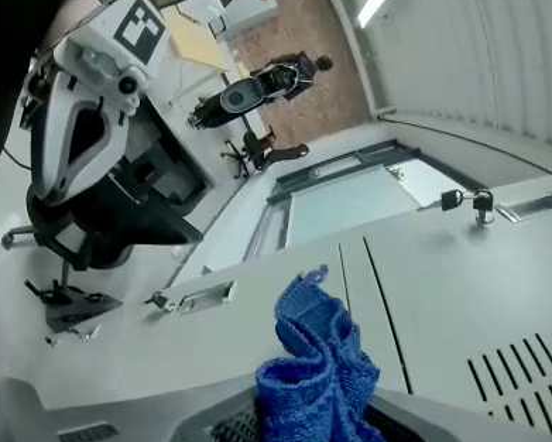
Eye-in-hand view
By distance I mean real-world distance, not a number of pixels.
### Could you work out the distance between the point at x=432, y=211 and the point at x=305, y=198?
approx 258.8 cm

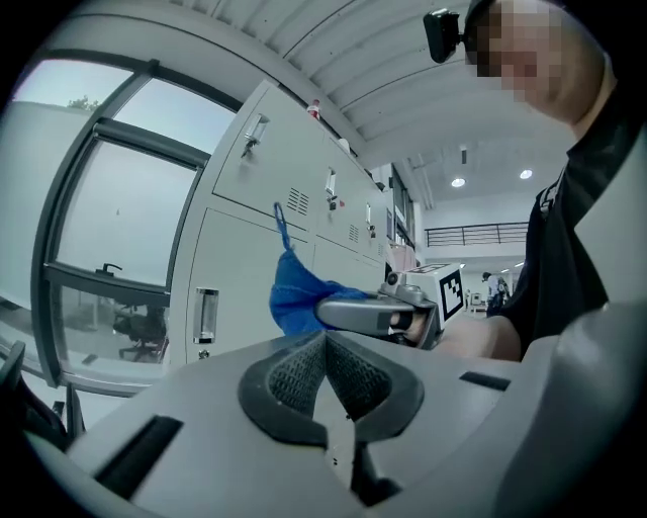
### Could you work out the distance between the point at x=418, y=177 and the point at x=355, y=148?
approx 410.7 cm

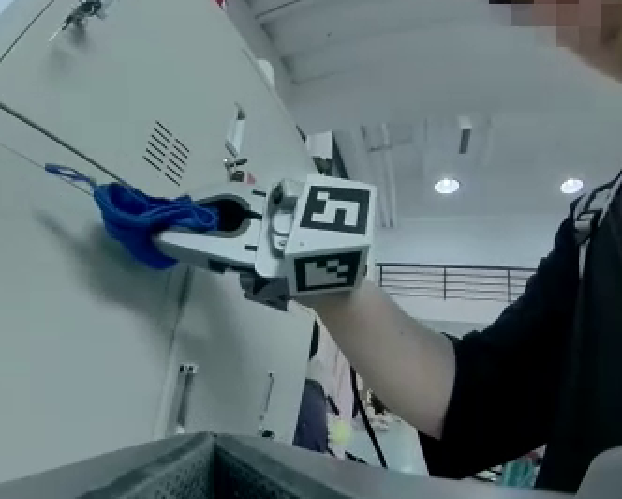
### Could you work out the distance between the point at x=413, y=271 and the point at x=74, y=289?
approx 669.7 cm

